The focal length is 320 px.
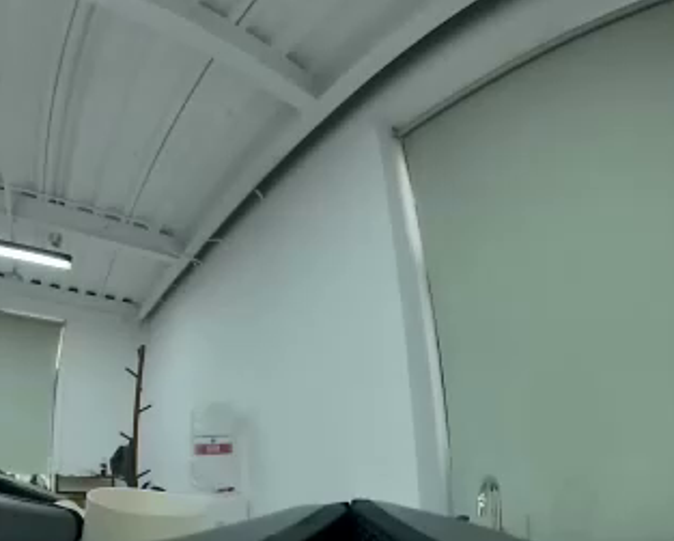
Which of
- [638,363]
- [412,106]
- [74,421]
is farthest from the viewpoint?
[74,421]

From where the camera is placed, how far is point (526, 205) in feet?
3.689

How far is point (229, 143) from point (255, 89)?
457 millimetres

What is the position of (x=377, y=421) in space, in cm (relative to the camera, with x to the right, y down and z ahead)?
(15.2, 55.8, 111.3)

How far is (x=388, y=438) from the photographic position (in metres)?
1.053

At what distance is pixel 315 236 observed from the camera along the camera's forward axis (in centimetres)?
176.6

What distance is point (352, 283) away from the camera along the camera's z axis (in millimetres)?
1453

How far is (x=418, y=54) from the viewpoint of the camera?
5.262ft

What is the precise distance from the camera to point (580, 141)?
1.045 meters

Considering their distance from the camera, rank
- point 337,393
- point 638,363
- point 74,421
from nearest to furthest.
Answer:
point 638,363 → point 337,393 → point 74,421

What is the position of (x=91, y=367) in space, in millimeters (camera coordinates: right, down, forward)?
(-3275, 1123, 3623)

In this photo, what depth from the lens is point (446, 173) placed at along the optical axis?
1.450 m

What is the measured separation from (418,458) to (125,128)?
2528 mm

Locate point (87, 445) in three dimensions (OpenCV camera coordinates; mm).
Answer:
(-3196, 2000, 3129)

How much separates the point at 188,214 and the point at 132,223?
1.888 feet

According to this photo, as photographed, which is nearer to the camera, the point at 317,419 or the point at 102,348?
the point at 317,419

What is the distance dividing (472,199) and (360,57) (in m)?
0.960

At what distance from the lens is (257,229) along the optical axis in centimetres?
231.8

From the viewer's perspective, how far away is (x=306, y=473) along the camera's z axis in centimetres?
127.5

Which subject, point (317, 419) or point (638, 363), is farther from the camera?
point (317, 419)

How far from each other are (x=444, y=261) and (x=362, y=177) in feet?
2.009

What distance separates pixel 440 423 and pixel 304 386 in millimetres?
691

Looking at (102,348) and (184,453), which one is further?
(102,348)
